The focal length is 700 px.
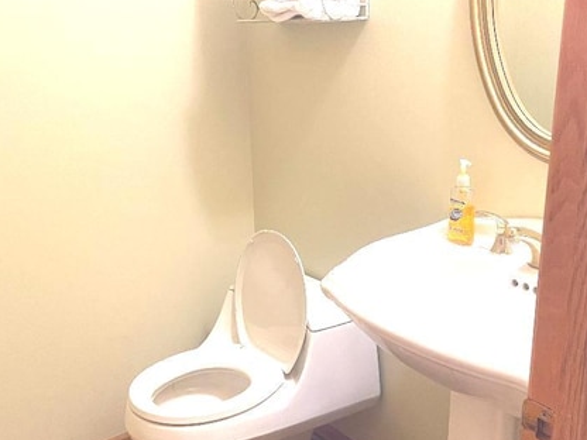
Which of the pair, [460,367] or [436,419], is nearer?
[460,367]

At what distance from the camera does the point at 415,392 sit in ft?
6.08

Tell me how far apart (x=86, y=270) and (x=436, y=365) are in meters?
1.23

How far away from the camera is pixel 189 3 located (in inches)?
80.1

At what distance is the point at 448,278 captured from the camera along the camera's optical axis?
147 cm

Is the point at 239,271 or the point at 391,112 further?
the point at 239,271

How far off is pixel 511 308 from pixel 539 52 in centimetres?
52

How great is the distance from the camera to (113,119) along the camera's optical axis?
196 centimetres

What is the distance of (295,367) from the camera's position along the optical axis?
1870mm

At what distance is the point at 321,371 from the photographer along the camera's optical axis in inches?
72.7

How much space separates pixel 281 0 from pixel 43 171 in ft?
2.54

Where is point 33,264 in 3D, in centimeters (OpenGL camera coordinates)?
(-71, -12, -192)

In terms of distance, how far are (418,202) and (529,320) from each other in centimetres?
52

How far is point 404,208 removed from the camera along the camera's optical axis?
1.78 m

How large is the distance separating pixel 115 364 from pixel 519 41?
4.77ft

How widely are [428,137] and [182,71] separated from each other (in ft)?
2.58

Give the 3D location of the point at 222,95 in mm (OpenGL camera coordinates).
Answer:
(-218, 382, -2163)

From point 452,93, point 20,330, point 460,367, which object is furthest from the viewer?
point 20,330

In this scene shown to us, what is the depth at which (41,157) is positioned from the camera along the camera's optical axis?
1873 millimetres

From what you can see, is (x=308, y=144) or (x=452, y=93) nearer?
(x=452, y=93)

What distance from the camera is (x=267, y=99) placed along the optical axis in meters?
2.14

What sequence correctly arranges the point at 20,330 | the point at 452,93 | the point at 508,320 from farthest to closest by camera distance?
the point at 20,330 > the point at 452,93 > the point at 508,320

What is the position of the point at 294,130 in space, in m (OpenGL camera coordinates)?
(0.00, 0.26, -2.07)
